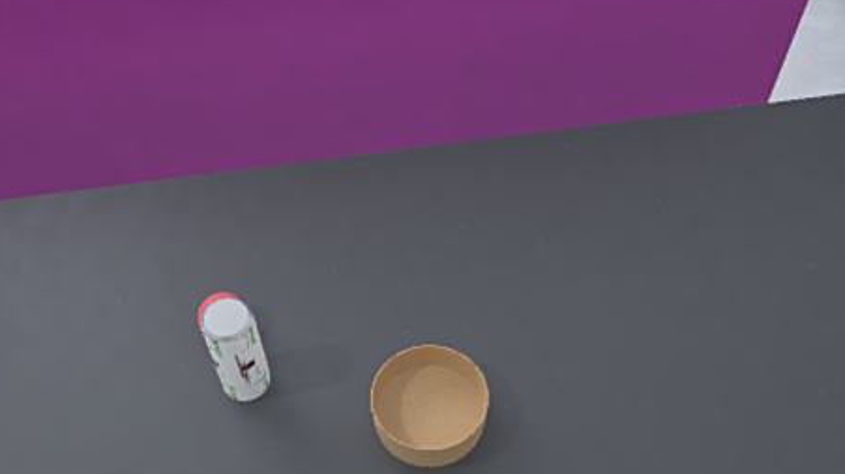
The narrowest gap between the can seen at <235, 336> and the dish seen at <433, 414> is 12 cm.
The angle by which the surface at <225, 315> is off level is 0°.
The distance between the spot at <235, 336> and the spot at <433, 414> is 24 cm.
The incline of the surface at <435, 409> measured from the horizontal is 0°.
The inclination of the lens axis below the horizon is 52°.
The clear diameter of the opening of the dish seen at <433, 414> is 12 cm.
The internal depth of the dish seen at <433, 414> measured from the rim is 4 cm.
